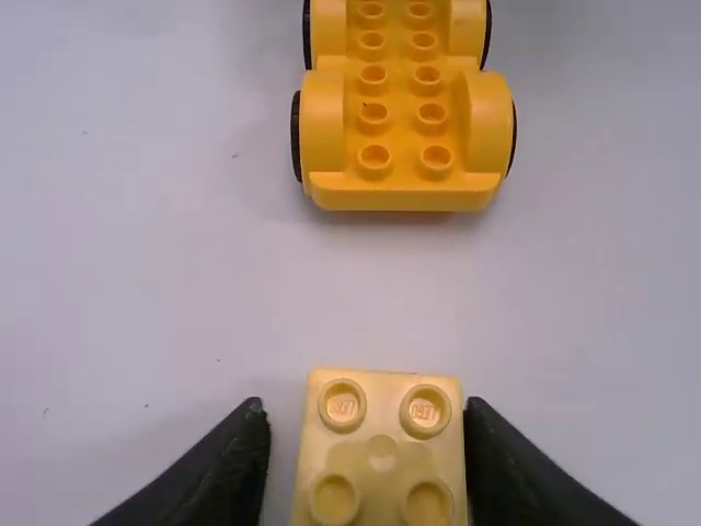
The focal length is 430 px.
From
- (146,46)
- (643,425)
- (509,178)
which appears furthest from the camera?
(146,46)

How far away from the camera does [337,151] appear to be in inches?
4.30

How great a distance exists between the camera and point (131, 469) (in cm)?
9.7

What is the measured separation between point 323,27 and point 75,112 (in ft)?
0.31

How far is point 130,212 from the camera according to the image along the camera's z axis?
0.426 feet

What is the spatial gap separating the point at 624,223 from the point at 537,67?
0.07m

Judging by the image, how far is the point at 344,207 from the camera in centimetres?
11.6

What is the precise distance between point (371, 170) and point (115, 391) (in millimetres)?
84

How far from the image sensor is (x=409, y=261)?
0.404 ft

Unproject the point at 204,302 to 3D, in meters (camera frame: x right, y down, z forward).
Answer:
(-0.042, 0.010, 0.116)

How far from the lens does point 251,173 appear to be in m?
0.14

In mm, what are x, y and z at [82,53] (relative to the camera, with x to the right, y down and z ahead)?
(-108, -83, 165)

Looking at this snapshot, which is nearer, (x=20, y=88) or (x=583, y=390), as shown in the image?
(x=583, y=390)

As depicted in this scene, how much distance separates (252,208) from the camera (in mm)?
131

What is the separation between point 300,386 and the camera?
10.6 cm

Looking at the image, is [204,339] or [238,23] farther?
[238,23]

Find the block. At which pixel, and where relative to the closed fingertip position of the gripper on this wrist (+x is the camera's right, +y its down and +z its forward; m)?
(382, 466), offset (0.004, 0.002, -0.016)

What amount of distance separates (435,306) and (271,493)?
0.06 metres
